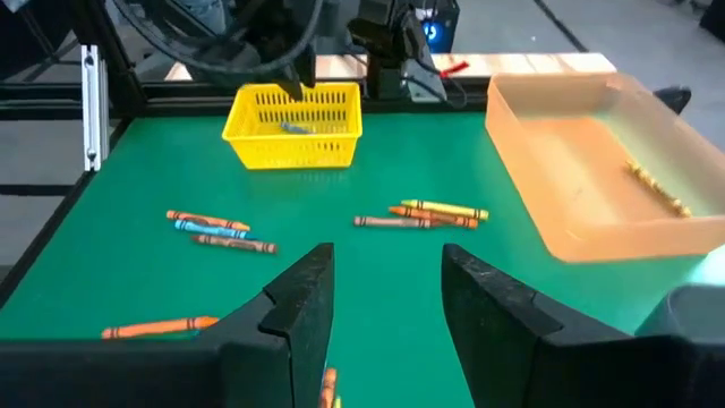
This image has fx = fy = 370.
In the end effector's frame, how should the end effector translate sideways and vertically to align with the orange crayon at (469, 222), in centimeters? 10 to the right, 10 down
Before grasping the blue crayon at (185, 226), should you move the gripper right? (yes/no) no
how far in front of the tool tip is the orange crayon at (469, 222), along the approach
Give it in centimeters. 26
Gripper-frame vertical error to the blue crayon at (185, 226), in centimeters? 10 down
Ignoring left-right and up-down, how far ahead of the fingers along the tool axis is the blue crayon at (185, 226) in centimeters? 25
